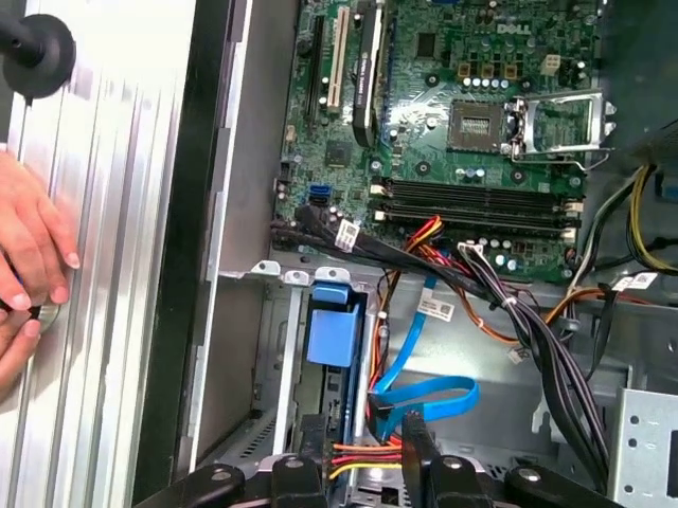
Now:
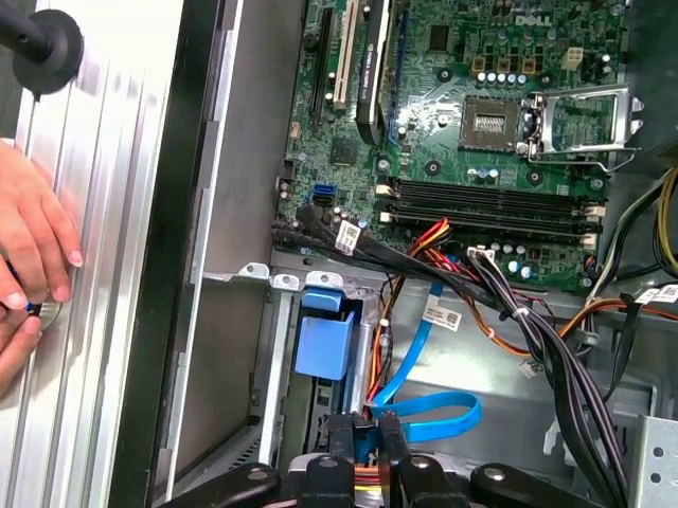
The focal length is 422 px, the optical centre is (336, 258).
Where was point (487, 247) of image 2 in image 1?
[476, 242]
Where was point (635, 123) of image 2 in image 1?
[608, 125]
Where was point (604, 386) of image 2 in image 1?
[585, 368]
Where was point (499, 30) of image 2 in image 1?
[482, 37]
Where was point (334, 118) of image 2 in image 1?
[328, 121]
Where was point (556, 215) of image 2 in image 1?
[538, 211]
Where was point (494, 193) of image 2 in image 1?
[481, 191]
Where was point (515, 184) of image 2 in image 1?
[500, 183]
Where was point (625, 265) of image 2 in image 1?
[602, 256]
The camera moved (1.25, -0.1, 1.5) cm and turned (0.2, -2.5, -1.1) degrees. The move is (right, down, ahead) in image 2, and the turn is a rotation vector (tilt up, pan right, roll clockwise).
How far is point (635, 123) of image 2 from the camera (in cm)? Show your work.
Same point in image 1: (608, 125)
Lens distortion: small
With the camera's turn undone = (608, 125) rotated by (-0.2, 2.5, 1.1) degrees = (637, 128)
Shift in y = 128 - 123 = 5 px, too small to triangulate
Estimated depth: about 27.5 cm
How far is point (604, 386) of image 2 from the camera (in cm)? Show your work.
Same point in image 1: (585, 368)
Lens distortion: small
With the camera's turn undone = (585, 368) rotated by (-0.2, 2.5, 1.1) degrees = (608, 378)
Shift in y = 378 - 386 = -8 px, too small to triangulate
Estimated depth: about 24.5 cm
